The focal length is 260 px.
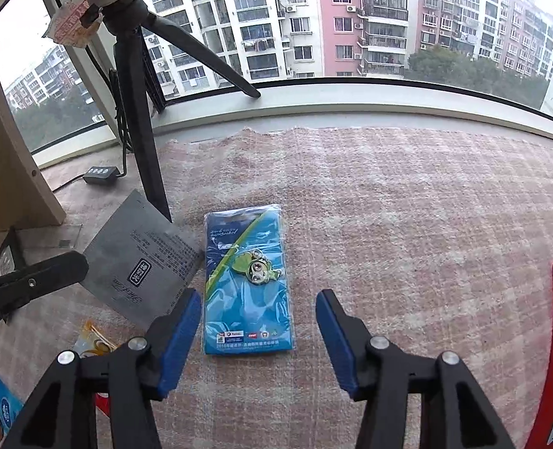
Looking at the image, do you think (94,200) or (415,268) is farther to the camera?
(94,200)

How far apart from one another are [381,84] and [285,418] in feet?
1.132

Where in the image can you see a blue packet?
(249, 282)

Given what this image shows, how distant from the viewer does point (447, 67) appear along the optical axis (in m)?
0.238

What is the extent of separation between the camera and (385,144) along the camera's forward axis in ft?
0.770

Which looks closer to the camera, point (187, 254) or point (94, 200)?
point (187, 254)

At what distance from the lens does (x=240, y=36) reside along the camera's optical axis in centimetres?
23.6

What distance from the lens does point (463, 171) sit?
20.7cm

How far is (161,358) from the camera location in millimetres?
68

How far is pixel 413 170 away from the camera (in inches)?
8.36

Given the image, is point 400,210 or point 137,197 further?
point 400,210

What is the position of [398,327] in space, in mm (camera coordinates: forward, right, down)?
(143, 79, 65)

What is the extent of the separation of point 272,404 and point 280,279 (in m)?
0.081

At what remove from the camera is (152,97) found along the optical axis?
9.58 inches

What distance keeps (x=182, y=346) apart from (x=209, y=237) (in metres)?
0.109

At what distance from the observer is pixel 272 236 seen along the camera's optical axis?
0.182 m

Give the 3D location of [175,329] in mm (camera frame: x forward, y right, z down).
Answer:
(84, -37, 39)

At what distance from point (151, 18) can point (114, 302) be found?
196mm
